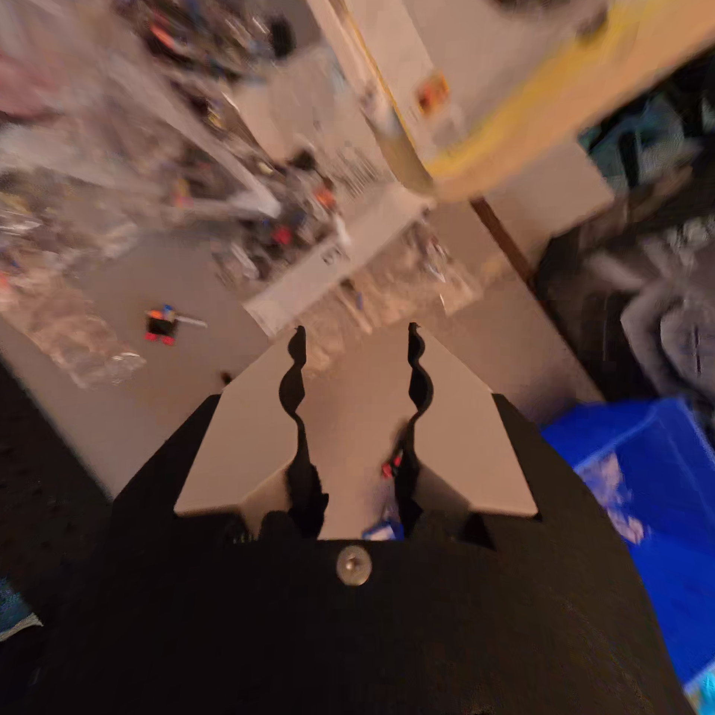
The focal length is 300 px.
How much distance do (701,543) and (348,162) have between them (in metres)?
0.549

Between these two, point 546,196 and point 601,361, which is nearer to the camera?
point 601,361

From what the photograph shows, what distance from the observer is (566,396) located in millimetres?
366

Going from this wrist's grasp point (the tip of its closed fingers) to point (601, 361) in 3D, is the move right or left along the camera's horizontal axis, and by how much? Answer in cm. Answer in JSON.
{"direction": "right", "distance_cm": 28.2}

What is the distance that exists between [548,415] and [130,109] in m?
0.535

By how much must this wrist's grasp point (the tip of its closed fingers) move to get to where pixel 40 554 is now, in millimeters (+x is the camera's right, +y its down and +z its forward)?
(-282, 190, 114)

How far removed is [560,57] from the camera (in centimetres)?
12.3

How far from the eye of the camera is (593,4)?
0.115m

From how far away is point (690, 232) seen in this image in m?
0.216

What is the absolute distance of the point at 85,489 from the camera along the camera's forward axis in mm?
281

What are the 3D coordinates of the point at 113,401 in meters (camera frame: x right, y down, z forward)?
(-0.243, 0.044, 0.300)

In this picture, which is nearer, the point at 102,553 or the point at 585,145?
the point at 102,553

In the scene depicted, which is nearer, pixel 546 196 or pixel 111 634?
pixel 111 634

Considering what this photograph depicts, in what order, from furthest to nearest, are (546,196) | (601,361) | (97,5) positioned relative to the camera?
(546,196) → (601,361) → (97,5)

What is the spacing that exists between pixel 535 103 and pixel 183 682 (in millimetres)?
210

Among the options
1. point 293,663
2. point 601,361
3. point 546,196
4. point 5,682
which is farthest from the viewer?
point 546,196

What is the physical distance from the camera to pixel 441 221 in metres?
0.358

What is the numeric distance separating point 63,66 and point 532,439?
0.917ft

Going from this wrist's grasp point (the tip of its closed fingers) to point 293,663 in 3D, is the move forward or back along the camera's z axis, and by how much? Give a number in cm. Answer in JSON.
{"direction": "back", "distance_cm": 11.3}

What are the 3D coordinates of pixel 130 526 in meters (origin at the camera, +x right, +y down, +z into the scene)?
(-0.044, 0.033, 0.058)

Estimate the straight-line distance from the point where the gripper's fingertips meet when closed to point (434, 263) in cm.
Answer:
21.6

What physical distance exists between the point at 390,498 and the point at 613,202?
0.377 meters

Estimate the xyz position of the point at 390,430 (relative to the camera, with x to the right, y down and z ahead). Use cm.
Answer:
(3.7, 8.1, 33.6)

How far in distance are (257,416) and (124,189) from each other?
354mm

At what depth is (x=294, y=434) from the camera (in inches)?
3.06

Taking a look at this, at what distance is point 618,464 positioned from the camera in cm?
35.3

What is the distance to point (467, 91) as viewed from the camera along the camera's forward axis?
0.148 meters
